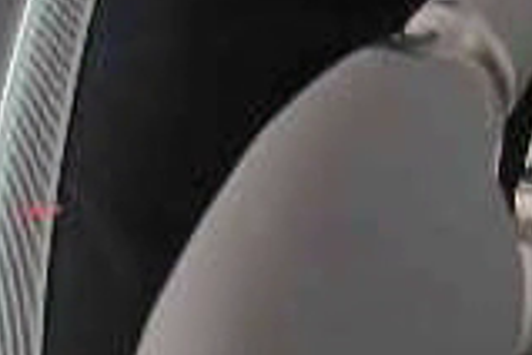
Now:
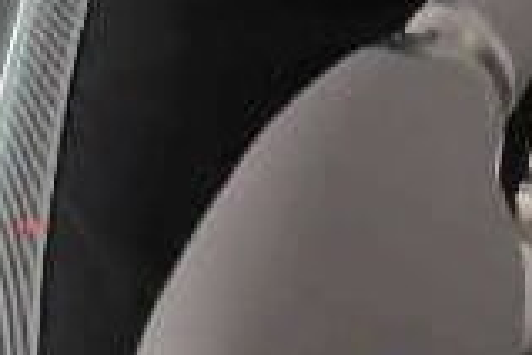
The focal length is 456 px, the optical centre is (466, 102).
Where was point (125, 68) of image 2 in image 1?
[132, 58]
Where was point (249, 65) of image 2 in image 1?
[256, 59]
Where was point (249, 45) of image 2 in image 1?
[256, 39]
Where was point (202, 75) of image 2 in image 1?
[209, 68]
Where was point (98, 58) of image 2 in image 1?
[106, 47]
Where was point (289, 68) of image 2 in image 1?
[296, 64]
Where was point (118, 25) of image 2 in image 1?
[127, 14]
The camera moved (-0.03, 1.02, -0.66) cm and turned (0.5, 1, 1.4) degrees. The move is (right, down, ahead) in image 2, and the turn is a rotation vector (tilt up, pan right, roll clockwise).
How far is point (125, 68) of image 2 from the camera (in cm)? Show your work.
In image 1: (132, 58)
Lens distortion: too large to triangulate
Estimated depth ≈ 109.2 cm
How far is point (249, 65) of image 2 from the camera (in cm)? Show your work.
In image 1: (256, 59)
Lens distortion: too large to triangulate
Estimated depth ≈ 92.1 cm
